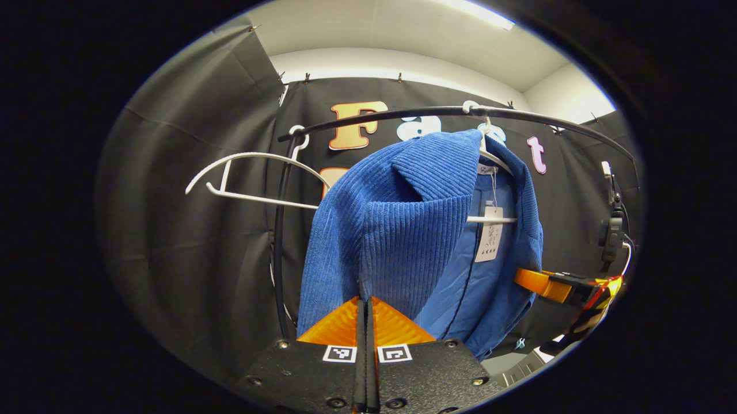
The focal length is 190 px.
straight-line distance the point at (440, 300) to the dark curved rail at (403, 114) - 13 in
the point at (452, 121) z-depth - 31 in
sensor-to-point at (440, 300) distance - 9 in
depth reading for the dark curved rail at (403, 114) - 10 in
